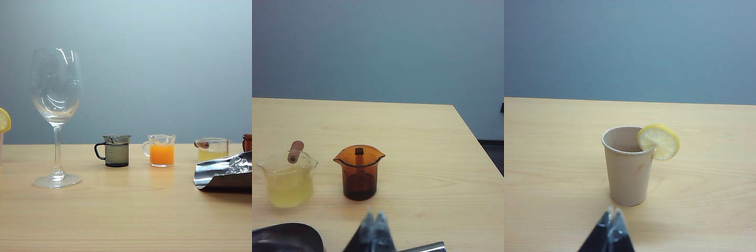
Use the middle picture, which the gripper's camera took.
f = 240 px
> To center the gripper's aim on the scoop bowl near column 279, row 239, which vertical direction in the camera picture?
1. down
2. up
1. down
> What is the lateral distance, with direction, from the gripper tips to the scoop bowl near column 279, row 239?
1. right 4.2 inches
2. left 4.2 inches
2. left 4.2 inches
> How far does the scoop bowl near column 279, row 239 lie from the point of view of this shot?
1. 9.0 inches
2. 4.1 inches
1. 9.0 inches
